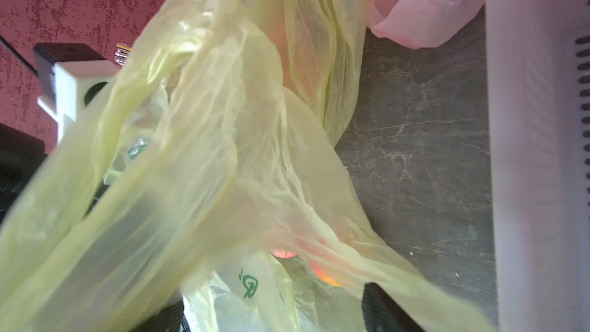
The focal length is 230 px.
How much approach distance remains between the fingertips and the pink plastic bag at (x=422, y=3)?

About 14.8 cm along the axis.

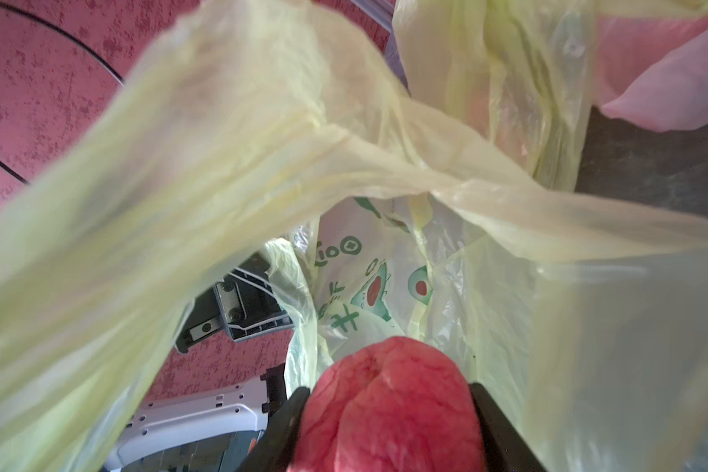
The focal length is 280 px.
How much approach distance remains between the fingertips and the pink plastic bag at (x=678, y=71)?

About 13.5 cm along the axis.

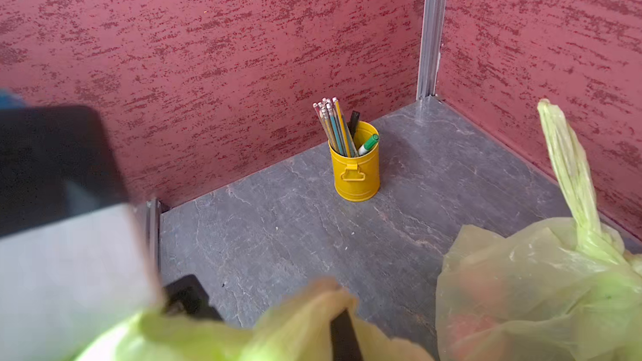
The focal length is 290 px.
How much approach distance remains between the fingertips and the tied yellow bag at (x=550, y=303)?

About 11.0 cm along the axis.

